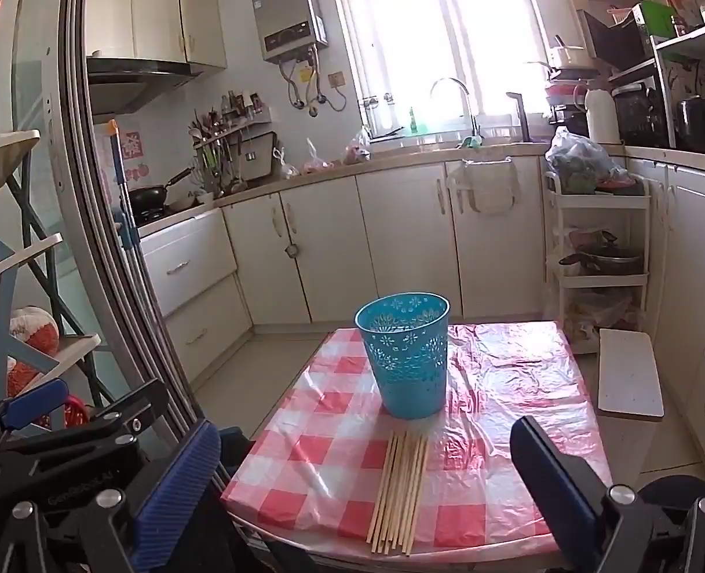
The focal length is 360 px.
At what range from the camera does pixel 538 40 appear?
1396 mm

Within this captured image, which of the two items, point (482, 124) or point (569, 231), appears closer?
point (569, 231)

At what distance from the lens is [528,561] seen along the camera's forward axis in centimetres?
25.0

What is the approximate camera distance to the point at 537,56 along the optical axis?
4.710 ft

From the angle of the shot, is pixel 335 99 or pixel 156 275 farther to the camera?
pixel 335 99

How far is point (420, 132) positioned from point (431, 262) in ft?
2.713

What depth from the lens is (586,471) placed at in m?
0.073

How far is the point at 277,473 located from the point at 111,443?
0.393m

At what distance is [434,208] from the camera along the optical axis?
4.488 feet

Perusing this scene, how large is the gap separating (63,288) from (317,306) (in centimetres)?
127.4

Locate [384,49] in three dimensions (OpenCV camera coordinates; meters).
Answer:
(0.165, -1.359, 1.701)

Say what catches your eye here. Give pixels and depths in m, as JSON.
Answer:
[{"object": "plastic tablecloth", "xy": [510, 375], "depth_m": 0.539}]

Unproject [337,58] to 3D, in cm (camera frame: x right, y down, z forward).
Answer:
(-9.5, -129.5, 172.0)

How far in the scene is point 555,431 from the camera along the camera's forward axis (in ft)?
1.292

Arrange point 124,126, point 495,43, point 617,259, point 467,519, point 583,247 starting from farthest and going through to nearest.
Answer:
1. point 124,126
2. point 495,43
3. point 583,247
4. point 617,259
5. point 467,519

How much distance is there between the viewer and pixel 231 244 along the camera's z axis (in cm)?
173.2

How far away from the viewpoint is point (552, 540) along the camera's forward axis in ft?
0.813

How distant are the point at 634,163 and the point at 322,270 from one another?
140.0 centimetres
